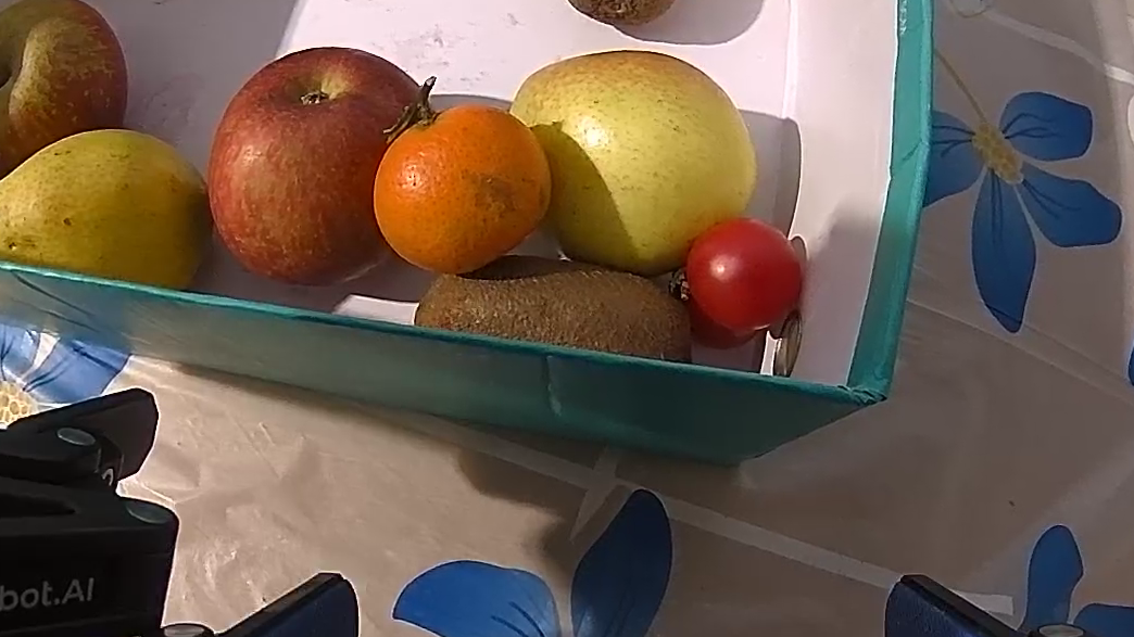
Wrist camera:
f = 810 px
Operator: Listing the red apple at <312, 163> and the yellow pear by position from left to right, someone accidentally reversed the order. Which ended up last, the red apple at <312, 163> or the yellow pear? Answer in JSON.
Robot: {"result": "the yellow pear"}
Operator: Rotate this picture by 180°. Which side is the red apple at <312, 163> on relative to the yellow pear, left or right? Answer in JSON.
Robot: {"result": "left"}
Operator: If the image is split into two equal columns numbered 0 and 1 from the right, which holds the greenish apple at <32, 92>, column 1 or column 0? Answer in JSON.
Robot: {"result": "column 1"}
